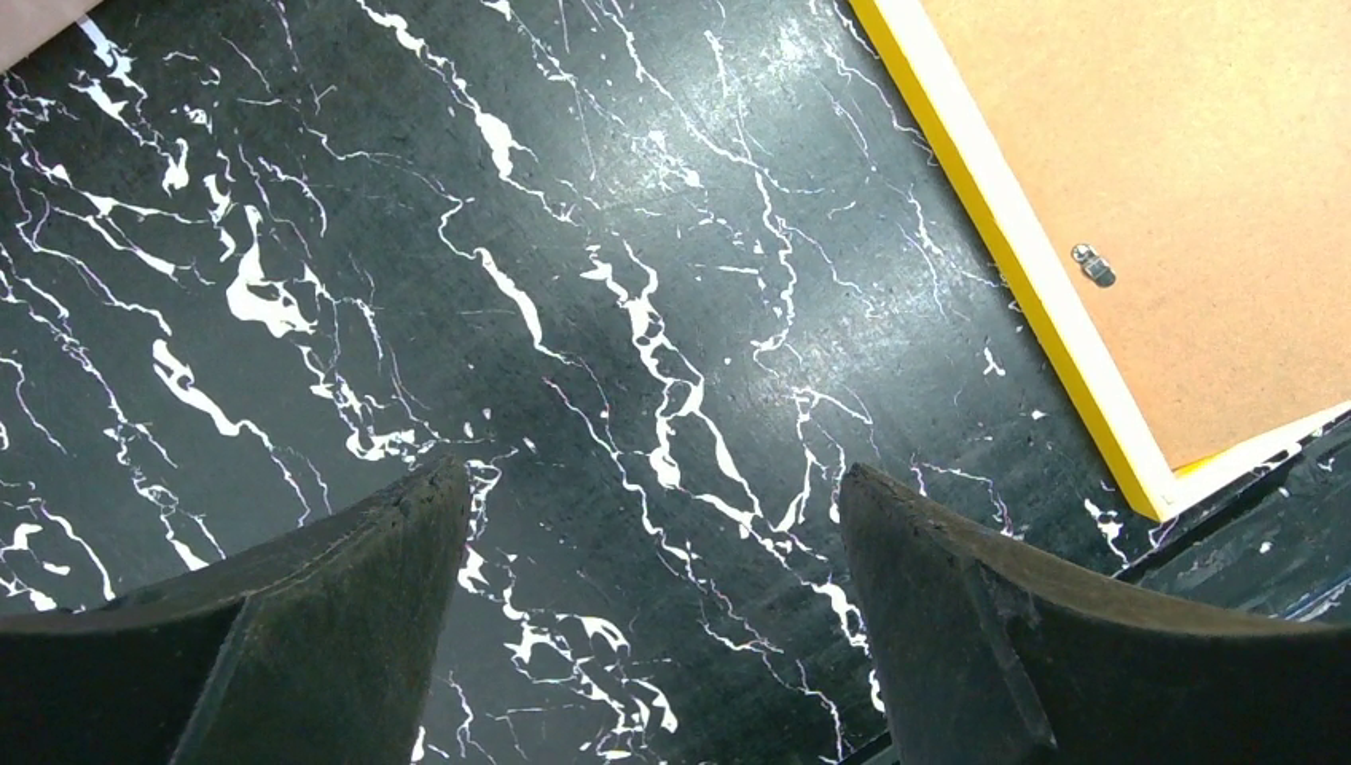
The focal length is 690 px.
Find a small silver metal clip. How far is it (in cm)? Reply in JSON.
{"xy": [1085, 255], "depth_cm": 30.2}
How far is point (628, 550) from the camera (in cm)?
33.0
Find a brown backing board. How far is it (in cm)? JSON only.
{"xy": [1165, 107], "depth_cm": 29.3}
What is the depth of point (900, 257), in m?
0.309
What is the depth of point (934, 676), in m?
0.098
